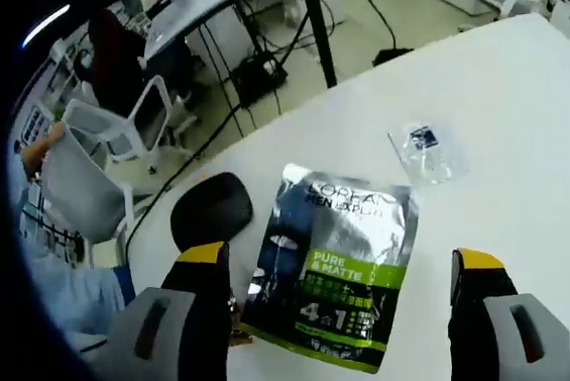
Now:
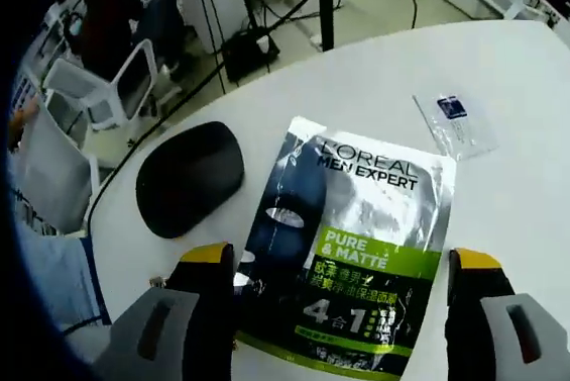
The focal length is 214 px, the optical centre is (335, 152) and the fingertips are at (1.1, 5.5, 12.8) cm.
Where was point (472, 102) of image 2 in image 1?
[445, 130]
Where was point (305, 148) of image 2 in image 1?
[296, 188]
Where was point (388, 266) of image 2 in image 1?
[363, 278]
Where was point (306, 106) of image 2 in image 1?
[296, 152]
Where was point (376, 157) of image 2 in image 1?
[352, 192]
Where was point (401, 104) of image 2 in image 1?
[375, 142]
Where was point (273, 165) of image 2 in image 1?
[274, 203]
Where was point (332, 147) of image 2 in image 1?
[317, 186]
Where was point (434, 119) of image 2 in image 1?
[406, 152]
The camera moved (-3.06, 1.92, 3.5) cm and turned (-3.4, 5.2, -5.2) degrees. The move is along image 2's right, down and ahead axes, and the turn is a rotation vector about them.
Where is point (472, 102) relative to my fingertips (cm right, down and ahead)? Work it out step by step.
In image 1: (445, 130)
Lens distortion: too large to triangulate
Estimated depth ≈ 16.1 cm
Right of the camera ≈ 12.4 cm
Down from the camera ≈ -4.5 cm
Offset = (right, down, depth) − fingertips = (12.4, -4.5, 16.1) − (1.1, 5.5, 12.8) = (11.3, -10.0, 3.3) cm
Between the fingers? no
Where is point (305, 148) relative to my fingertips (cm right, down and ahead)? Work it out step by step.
In image 1: (296, 188)
Lens distortion: small
Corrected for the turn = (296, 188) rotated by (3.4, -5.2, 5.2) degrees = (273, 171)
Disparity in x = 273 − 305 = -32 px
Pixels from centre = 273 − 335 = -62 px
Depth = (focal length × move right − pixels from centre × move ahead) / disparity = (214 × (-3.06) − (-62) × 3.5) / (-32) = (-654.84 − (-217)) / (-32) = -437.84 / (-32) = 13.7 cm
Right of the camera = (x − centre x) × depth / focal length = (305 − 335) × 13.7 / 214 = -1.9 cm
Down from the camera = (y − centre y) × depth / focal length = (148 − 152) × 13.7 / 214 = -0.3 cm
Offset = (right, down, depth) − fingertips = (-1.9, -0.3, 13.7) − (1.1, 5.5, 12.8) = (-3.0, -5.8, 0.9) cm
Between the fingers? no
